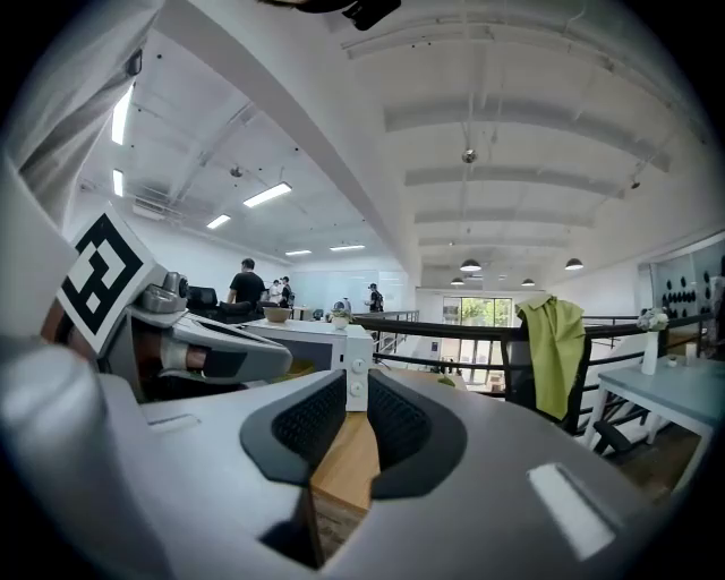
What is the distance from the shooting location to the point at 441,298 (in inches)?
234.07

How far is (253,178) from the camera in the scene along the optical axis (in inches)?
122.94

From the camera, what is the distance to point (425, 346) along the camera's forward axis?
6852mm

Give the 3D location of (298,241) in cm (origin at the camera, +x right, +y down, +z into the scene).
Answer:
(-252.5, -192.6, 677.3)

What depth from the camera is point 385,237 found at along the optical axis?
8.445ft

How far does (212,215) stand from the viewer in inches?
170.35

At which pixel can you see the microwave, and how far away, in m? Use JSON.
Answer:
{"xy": [330, 341], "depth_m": 0.508}

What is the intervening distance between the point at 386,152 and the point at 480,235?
3.94 meters

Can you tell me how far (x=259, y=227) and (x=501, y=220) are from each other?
7537 millimetres

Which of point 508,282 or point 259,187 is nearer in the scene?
point 259,187

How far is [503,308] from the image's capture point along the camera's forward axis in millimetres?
5203

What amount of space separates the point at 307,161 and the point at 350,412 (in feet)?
12.28

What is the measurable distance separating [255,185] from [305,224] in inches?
89.20

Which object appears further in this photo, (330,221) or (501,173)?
(330,221)

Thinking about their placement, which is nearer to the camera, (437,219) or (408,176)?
(408,176)

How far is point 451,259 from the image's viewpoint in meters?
5.93

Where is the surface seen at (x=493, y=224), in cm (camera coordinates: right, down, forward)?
(368.4, -175.1, 388.2)

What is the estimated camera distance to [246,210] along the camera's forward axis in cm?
443.2
